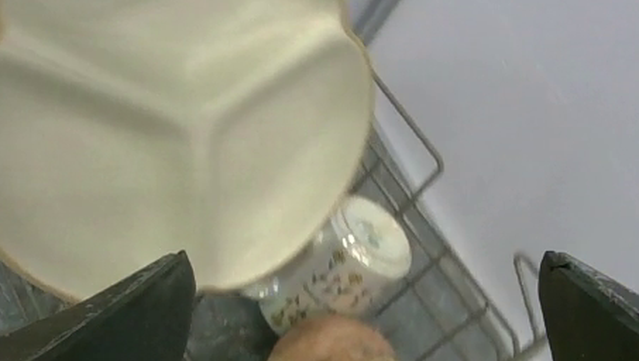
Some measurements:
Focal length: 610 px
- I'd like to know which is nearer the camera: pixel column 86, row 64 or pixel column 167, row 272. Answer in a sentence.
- Of pixel column 86, row 64 and pixel column 167, row 272, the one in front from the camera's view is pixel column 167, row 272.
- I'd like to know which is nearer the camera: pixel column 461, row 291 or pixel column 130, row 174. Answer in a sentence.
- Of pixel column 461, row 291 and pixel column 130, row 174, the one in front from the camera's view is pixel column 130, row 174.
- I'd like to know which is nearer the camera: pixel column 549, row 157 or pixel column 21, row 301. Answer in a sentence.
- Of pixel column 549, row 157 and pixel column 21, row 301, the one in front from the camera's view is pixel column 21, row 301.
